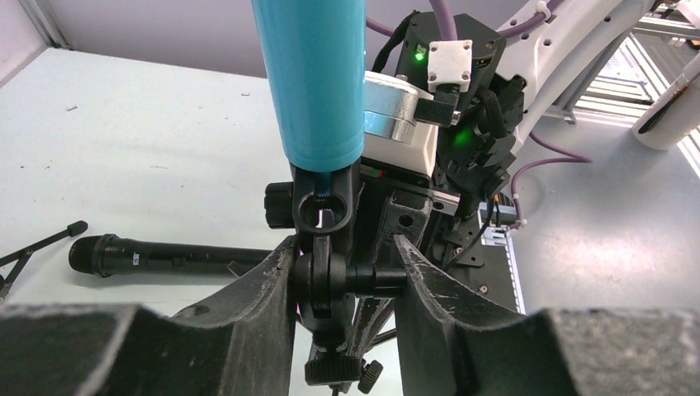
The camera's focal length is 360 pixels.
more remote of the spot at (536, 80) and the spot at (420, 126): The spot at (536, 80)
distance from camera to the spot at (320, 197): 12.8 centimetres
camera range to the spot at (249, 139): 57.3 centimetres
